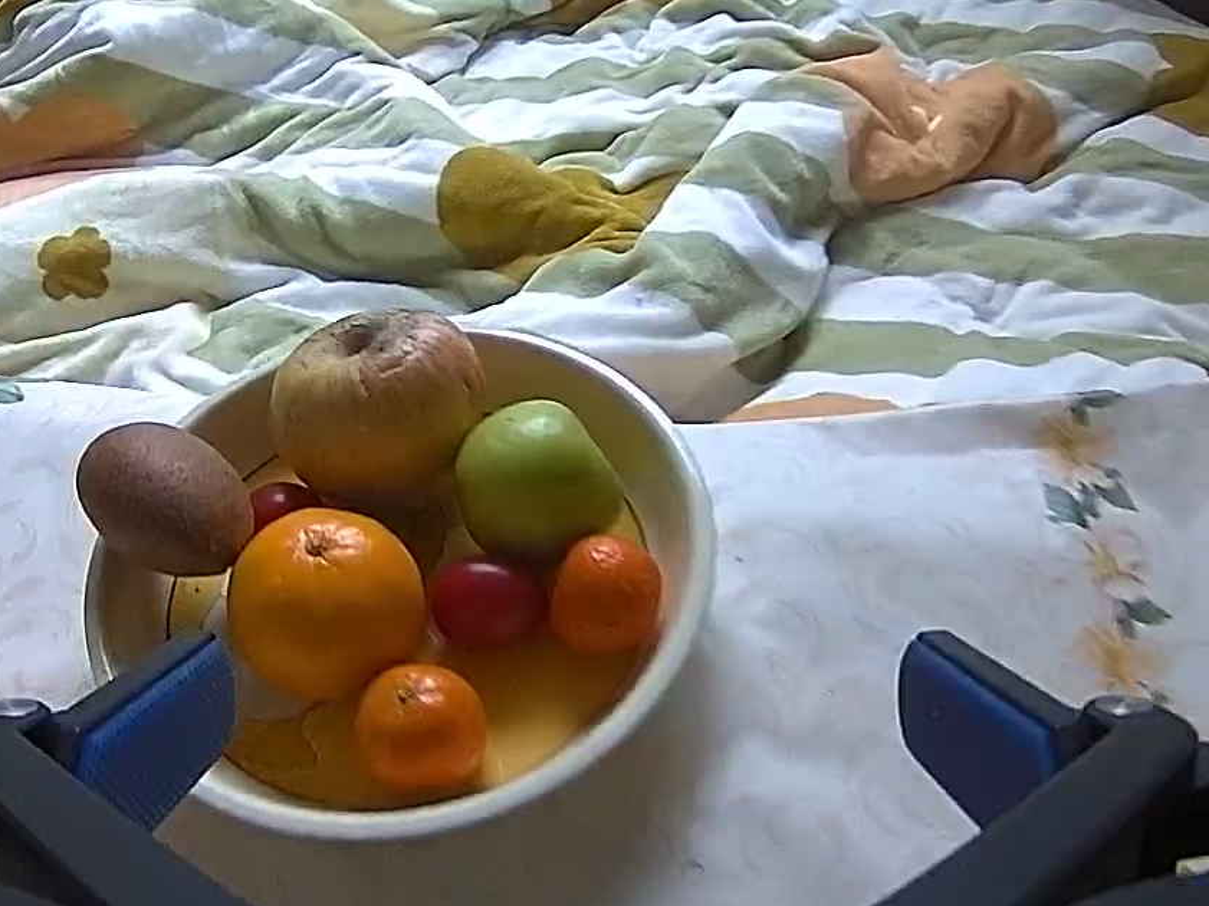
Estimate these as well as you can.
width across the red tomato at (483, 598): 3.3cm.
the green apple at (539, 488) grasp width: 4.5cm.
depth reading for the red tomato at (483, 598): 30.4cm.
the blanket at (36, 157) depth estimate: 87.5cm.
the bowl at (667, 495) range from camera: 33.2cm.
